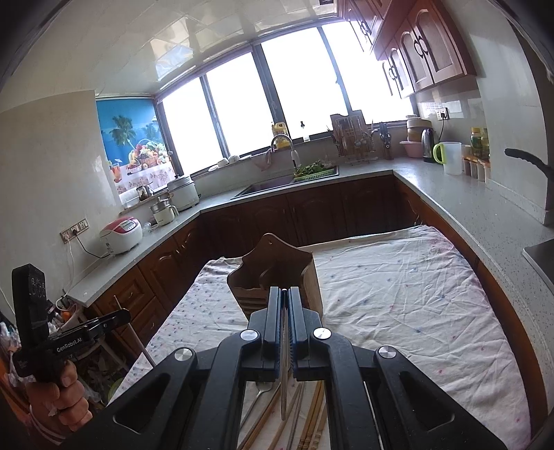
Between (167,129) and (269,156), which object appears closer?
(269,156)

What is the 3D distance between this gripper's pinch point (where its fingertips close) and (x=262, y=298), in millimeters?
241

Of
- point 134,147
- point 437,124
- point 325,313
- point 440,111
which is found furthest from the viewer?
point 134,147

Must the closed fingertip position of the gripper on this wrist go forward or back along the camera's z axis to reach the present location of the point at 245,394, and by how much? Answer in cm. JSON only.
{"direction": "forward", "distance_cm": 14.9}

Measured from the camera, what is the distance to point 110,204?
1299 millimetres

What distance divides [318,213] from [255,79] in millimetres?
1520

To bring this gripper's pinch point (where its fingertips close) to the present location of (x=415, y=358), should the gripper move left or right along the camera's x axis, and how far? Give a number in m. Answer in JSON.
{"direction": "right", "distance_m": 0.208}

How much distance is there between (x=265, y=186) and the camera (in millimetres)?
1796

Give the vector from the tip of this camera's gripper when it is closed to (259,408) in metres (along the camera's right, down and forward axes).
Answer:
(-0.036, 0.228, 0.121)

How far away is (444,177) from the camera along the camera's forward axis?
2.514ft

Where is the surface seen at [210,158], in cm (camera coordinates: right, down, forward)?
(-78.5, -88.2, 216.2)

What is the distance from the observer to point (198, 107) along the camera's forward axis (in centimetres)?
190.7

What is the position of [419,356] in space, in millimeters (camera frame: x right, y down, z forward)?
(218, 187, 245)

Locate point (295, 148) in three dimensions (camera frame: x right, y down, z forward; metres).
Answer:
(0.119, -0.760, 1.708)

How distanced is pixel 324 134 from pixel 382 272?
159.4 cm

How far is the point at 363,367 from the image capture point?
0.201 ft

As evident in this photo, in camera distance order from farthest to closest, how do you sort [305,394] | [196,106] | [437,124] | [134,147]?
[196,106] → [134,147] → [437,124] → [305,394]

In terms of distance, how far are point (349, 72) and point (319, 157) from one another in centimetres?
92.0

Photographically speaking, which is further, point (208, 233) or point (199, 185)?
point (199, 185)

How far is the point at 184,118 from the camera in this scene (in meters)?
1.993

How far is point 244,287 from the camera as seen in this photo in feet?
1.296

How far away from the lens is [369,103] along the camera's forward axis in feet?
5.039

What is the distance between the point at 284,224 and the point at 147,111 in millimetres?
2092

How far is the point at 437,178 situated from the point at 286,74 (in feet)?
5.454

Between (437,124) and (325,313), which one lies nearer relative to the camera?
(325,313)

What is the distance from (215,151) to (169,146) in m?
0.634

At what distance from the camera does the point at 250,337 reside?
7.7cm
